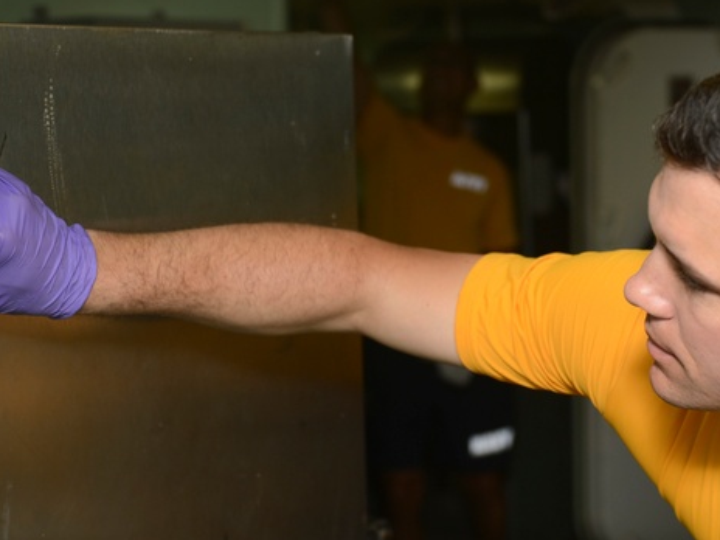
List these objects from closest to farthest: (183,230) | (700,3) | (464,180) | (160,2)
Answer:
(183,230), (160,2), (464,180), (700,3)

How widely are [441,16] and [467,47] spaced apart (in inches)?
38.6

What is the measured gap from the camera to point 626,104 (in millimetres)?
3857

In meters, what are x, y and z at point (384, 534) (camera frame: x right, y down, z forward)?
(0.04, 0.38, 1.91)

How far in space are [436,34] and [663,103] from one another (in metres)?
1.29

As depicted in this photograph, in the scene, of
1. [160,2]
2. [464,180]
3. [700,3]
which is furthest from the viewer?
[700,3]

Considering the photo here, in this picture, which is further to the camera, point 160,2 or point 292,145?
point 160,2

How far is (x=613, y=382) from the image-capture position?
61.1 inches

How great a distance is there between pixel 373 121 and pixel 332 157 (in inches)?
92.8

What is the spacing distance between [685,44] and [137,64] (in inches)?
112

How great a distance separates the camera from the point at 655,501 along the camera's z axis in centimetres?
393

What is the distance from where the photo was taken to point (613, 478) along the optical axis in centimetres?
386

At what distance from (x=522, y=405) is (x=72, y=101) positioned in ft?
9.29

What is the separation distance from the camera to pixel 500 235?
12.8ft

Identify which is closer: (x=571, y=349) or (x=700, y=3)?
(x=571, y=349)

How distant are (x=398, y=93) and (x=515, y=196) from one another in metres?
0.69

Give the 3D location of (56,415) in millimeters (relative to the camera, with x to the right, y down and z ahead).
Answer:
(-314, 151, 1419)

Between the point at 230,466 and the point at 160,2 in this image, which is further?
the point at 160,2

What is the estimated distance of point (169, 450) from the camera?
1534 mm

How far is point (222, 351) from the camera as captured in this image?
1.59m

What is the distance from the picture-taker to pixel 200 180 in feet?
5.04

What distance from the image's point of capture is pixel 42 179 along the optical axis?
4.53 feet

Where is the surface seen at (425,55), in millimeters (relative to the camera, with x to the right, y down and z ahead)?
(202, -657, 4040)
